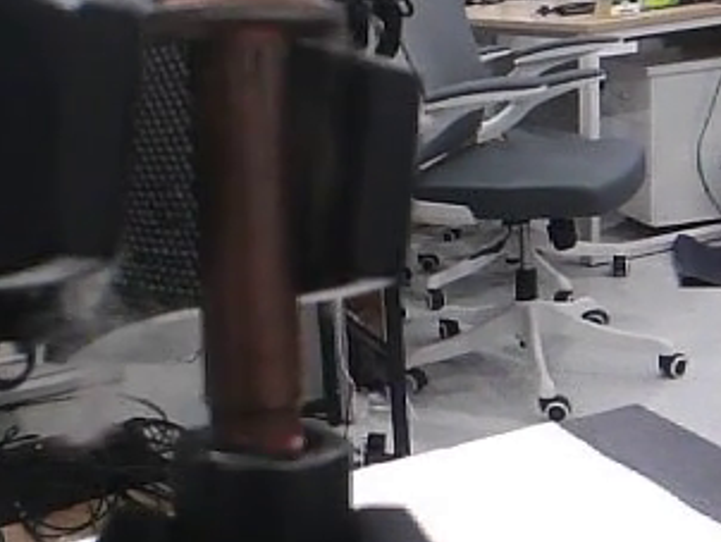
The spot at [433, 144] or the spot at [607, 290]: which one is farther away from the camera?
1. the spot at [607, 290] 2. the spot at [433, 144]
1
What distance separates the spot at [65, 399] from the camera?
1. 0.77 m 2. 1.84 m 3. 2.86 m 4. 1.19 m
3
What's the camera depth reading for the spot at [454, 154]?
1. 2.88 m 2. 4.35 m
1
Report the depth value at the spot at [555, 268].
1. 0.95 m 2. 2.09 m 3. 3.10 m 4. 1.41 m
3
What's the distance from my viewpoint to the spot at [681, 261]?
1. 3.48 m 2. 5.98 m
1
